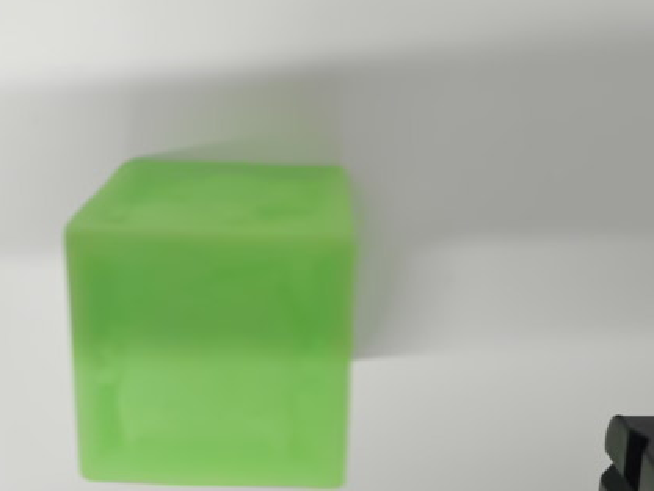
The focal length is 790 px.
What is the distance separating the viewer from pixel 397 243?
0.651 ft

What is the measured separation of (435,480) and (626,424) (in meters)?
0.121

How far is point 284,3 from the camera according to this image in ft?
0.590

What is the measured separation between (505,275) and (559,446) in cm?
5.2

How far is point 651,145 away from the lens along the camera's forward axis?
19.2 cm

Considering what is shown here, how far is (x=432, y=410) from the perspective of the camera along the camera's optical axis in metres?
0.213

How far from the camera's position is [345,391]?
156 millimetres

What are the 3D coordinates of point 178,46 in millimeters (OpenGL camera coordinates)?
(-35, 46, -182)

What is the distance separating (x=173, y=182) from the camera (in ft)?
0.574

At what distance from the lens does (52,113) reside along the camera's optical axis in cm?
18.7

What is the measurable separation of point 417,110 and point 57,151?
0.286 feet

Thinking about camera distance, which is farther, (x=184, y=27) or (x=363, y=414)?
(x=363, y=414)

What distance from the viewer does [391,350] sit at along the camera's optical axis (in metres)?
0.207

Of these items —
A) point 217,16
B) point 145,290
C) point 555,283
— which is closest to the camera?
point 145,290

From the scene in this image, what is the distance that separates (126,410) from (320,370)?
3.9 cm

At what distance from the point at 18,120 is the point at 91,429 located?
0.077 meters

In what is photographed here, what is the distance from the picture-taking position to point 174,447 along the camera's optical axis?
0.522 feet

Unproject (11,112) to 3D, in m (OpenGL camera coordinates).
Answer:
(-0.075, 0.032, -0.186)

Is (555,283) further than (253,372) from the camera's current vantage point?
Yes

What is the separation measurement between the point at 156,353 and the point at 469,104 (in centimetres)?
9.3

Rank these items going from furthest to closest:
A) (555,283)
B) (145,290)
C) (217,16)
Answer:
(555,283)
(217,16)
(145,290)

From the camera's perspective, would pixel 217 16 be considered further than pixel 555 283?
No

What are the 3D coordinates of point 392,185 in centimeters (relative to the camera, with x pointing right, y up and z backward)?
(1.6, 1.5, -19.4)
